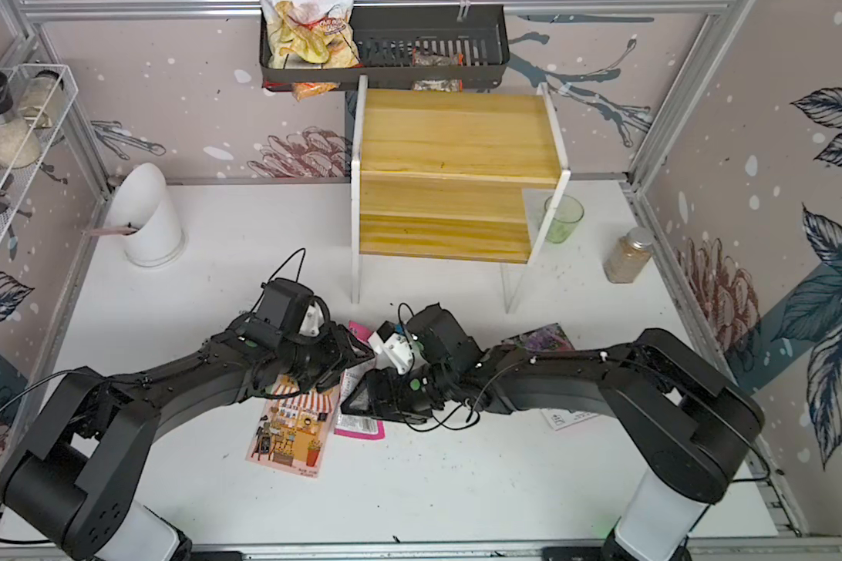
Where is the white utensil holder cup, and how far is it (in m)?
(139, 197), 1.060 m
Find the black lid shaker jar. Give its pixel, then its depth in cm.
(10, 136), 79.3 cm
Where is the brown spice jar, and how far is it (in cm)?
(629, 256), 99.9 cm
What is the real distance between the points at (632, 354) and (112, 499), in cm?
47.9
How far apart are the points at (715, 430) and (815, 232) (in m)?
0.518
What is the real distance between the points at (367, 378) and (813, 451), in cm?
67.1
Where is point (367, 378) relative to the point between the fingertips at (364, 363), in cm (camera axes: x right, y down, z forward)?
0.2, 0.5, -7.0
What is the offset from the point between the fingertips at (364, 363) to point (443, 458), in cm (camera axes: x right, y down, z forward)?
12.1, 14.2, -1.7
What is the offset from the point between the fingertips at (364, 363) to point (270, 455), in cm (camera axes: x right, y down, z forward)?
-14.4, 13.7, -1.8
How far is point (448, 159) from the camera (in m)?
0.798
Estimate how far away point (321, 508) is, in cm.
82.5
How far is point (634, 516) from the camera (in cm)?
60.3
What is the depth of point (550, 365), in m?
0.605
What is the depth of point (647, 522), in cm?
59.1
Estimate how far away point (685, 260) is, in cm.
112.0
